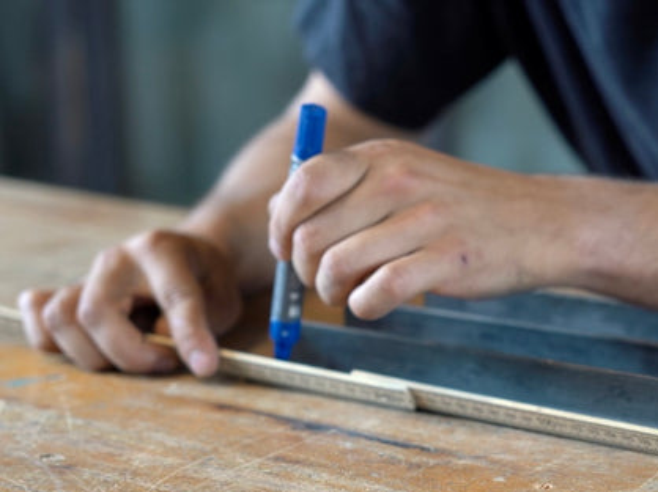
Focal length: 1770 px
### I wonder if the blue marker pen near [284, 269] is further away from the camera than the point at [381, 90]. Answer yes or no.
No

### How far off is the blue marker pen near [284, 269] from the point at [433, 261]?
83 millimetres

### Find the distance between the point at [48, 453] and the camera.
835 millimetres

